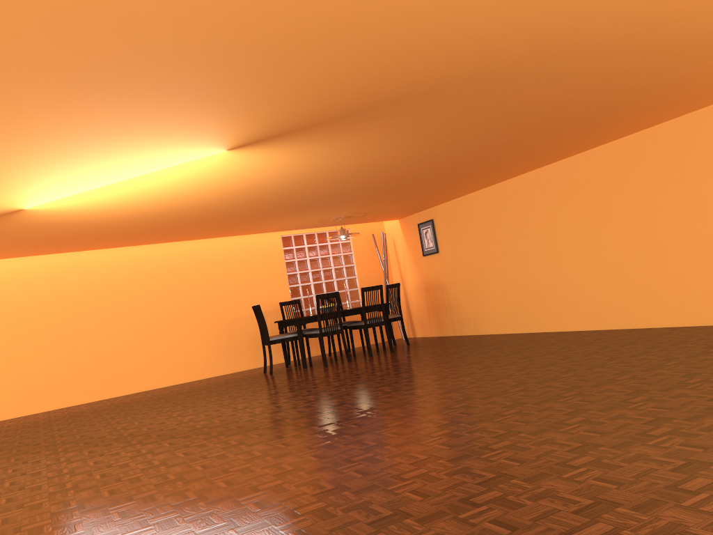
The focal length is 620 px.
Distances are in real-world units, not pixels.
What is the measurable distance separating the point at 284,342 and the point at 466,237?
257 centimetres

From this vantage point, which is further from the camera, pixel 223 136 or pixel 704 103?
pixel 704 103

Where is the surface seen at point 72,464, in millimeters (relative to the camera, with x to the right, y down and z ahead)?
(-1643, 1140, 3567)

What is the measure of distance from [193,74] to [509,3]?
1.31 meters

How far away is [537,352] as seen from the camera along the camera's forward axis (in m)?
5.09

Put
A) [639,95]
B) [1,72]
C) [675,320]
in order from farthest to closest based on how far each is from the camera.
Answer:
[675,320] > [639,95] > [1,72]

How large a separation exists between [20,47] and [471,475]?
7.06 feet

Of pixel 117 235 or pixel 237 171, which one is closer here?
pixel 237 171

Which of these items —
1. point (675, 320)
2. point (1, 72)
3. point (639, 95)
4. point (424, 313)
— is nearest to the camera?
point (1, 72)

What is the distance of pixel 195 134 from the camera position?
3394mm

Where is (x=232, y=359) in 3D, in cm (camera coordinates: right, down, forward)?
(-160, 120, 800)

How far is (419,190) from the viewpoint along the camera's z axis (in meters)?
6.60

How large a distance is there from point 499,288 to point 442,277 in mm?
1105

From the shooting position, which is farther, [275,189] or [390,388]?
[275,189]

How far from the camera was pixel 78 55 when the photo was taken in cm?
225

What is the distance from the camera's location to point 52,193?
4.17 meters

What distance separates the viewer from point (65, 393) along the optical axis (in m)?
7.07

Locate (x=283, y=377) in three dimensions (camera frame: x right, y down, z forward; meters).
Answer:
(-0.75, 1.14, 6.39)

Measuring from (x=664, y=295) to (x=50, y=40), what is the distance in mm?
5024

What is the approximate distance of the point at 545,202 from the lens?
6414 mm

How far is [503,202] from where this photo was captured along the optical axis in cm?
696

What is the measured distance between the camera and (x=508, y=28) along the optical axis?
8.69 feet

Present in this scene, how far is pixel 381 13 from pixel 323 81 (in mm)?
662
